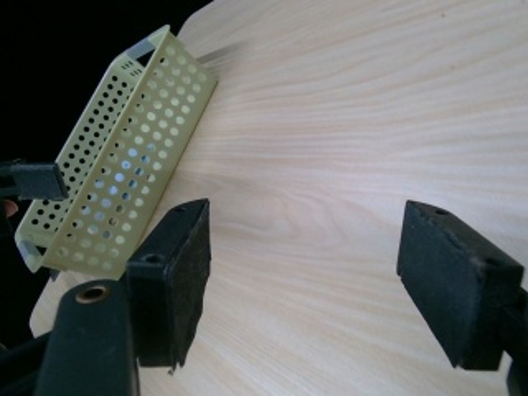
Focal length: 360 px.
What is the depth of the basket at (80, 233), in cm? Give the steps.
Actual span ≈ 27.0 cm
Edges: (58, 270), (184, 49)
Apparent span = √((184 - 58)² + (270 - 49)²) = 254 px
Distance = focal length · actual span / apparent span = 360 · 27.0 / 254 = 38.3 cm
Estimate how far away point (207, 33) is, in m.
0.559
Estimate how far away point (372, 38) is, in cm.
27.5
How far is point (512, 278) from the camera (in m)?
0.061
